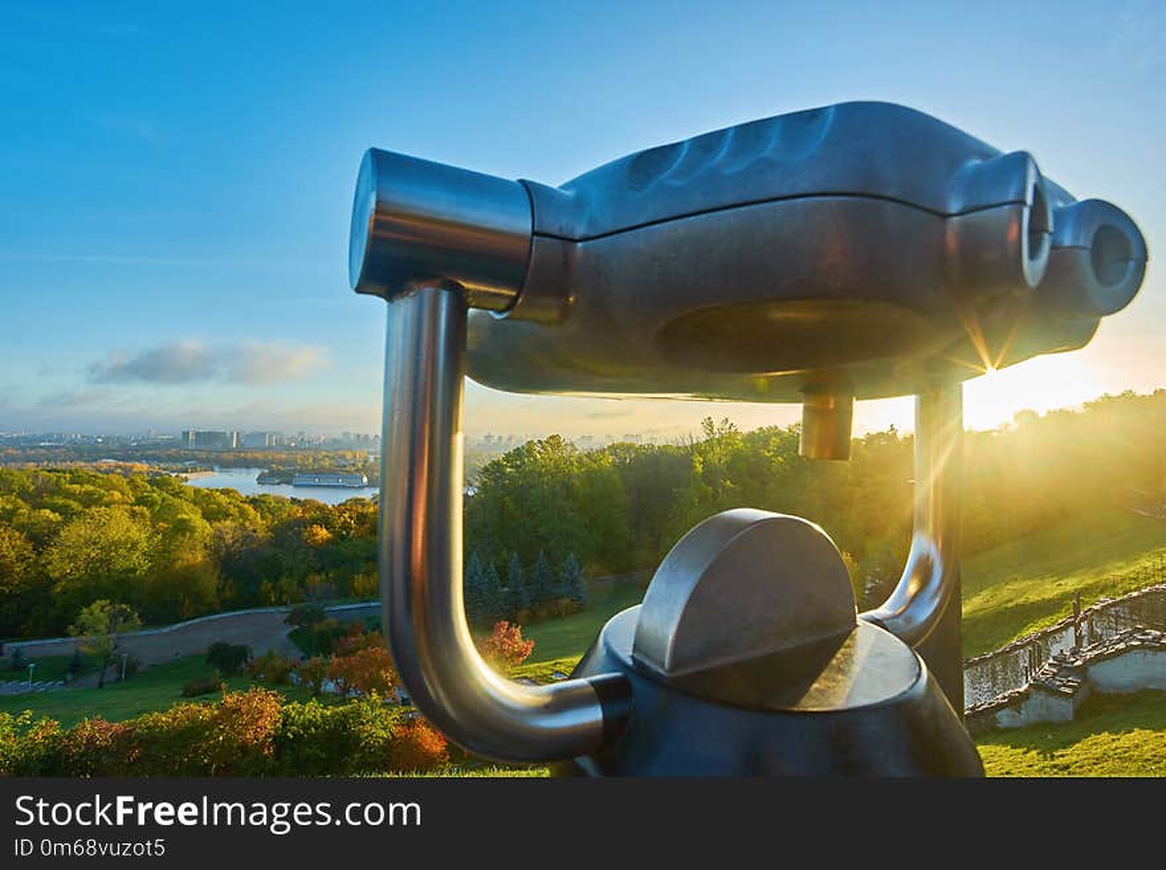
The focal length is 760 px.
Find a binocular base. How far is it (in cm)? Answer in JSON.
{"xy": [785, 718], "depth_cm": 52.8}
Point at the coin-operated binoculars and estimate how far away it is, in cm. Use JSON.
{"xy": [726, 322], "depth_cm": 51.0}
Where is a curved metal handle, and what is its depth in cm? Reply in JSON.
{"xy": [437, 559], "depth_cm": 51.6}
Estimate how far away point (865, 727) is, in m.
0.531
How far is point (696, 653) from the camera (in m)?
0.559
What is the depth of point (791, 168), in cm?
47.4
